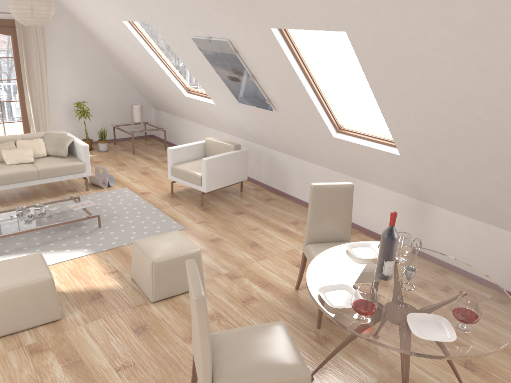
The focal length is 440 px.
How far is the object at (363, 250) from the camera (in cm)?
301.7
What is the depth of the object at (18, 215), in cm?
465.5
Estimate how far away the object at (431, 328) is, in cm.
226.0
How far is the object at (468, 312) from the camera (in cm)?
226.8
